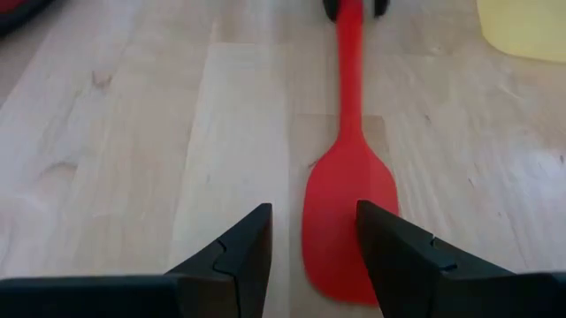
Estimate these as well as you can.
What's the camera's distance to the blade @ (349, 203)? I'd say 12.0cm.
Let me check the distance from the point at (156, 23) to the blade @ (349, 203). I get 15.6cm.
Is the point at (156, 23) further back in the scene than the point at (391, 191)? yes
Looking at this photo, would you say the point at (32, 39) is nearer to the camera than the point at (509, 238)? no
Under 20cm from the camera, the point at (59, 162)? yes
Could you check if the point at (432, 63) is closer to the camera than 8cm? no
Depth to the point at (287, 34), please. Estimated at 17.2cm.
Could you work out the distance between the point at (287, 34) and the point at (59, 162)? approx 13.6cm
